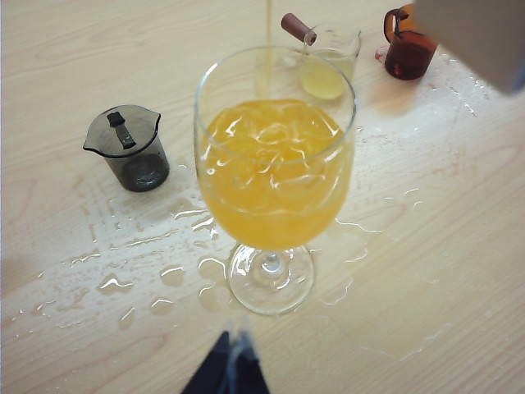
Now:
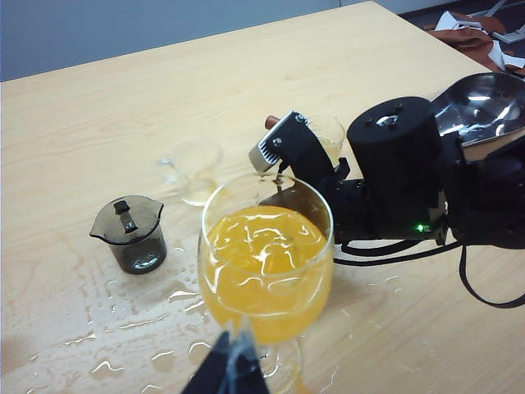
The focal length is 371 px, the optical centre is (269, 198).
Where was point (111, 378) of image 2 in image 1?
[119, 293]
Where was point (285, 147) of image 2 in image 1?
moved
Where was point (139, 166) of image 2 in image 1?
[134, 78]
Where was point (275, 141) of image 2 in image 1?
moved
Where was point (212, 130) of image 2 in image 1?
[212, 36]
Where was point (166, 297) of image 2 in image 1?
[172, 214]
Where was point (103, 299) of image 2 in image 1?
[106, 217]
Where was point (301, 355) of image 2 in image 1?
[314, 268]
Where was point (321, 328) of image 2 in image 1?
[334, 242]
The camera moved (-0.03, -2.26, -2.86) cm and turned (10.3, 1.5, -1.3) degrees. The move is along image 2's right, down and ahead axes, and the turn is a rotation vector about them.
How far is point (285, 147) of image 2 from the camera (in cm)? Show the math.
Match in image 1: it moved, so can't triangulate
Depth by eye: about 31.9 cm
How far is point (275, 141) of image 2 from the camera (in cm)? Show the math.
Match in image 1: it moved, so can't triangulate
Depth by eye: about 31.6 cm
